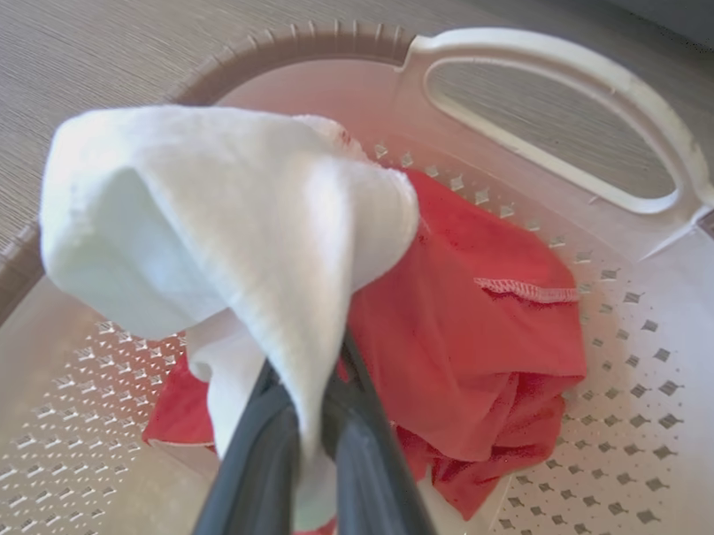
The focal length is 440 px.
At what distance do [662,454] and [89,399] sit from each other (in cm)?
22.9

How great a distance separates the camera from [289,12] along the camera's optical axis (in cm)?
37.4

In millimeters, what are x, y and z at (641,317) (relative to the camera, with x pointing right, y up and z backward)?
(111, -20, -175)

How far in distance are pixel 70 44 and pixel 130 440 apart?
0.327 metres

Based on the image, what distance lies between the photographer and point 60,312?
0.143m

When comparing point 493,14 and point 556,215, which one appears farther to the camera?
point 493,14

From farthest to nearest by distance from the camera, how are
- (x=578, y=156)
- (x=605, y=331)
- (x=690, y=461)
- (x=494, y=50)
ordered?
(x=578, y=156)
(x=605, y=331)
(x=690, y=461)
(x=494, y=50)

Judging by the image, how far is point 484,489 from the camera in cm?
22.5

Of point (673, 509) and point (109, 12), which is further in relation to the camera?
point (109, 12)

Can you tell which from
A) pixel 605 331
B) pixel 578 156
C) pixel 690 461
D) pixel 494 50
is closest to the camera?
pixel 494 50

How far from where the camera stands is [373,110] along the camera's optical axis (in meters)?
0.170

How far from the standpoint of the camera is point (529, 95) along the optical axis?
37.0 cm

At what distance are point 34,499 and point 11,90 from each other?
0.319 meters

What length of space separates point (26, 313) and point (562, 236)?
0.196m

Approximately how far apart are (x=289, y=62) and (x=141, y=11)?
0.309m

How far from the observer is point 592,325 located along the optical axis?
0.198 meters

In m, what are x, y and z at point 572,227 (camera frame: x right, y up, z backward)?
(0.083, 0.015, -0.173)

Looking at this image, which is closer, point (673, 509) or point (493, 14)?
point (673, 509)

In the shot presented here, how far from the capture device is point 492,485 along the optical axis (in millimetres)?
224

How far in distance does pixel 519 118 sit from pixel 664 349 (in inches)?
9.67

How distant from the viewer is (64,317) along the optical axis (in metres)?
0.146

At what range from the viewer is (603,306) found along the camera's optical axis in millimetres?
188

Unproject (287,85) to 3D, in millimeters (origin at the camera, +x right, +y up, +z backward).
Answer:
(-25, 66, -155)
